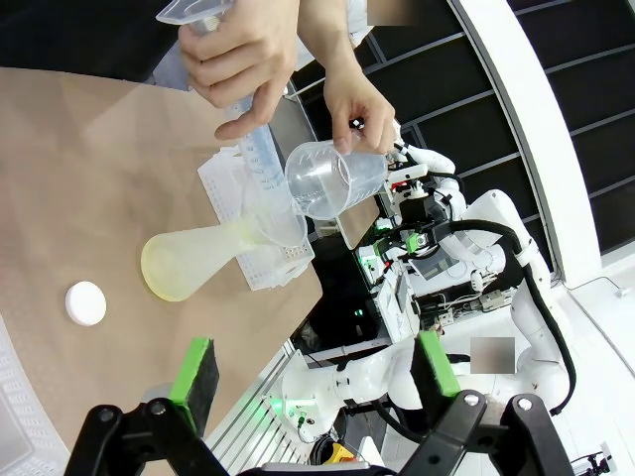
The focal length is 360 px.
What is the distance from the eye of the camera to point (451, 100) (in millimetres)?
4067

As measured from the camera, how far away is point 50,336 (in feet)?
1.00

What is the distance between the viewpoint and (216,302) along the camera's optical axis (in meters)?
0.60

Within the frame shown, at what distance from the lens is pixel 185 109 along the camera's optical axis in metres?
0.70

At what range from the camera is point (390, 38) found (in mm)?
4085

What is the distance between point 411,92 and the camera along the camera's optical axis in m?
4.21

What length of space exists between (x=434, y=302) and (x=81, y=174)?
4283mm

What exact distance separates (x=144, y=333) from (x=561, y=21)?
5024 millimetres

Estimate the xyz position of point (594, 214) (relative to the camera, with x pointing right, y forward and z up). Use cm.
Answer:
(364.0, 369.3, 38.6)

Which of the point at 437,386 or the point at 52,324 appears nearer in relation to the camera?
the point at 437,386

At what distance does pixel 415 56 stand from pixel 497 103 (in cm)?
120.5

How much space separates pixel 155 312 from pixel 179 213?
0.19m

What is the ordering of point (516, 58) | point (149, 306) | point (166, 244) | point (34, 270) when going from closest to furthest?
point (34, 270), point (149, 306), point (166, 244), point (516, 58)

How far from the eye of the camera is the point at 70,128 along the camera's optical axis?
41.0 centimetres

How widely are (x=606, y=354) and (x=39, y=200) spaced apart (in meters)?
3.96

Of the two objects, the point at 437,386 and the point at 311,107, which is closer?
the point at 437,386

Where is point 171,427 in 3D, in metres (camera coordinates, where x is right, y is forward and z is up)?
(-0.041, 0.087, -0.052)

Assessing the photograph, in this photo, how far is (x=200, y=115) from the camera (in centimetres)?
75.1

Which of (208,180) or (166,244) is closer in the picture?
(166,244)

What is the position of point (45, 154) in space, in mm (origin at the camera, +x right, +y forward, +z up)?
(-350, 361, 116)

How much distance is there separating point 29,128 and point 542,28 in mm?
4864

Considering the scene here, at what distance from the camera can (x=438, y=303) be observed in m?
4.23

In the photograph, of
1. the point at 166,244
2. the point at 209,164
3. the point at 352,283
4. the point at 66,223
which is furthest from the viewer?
the point at 352,283
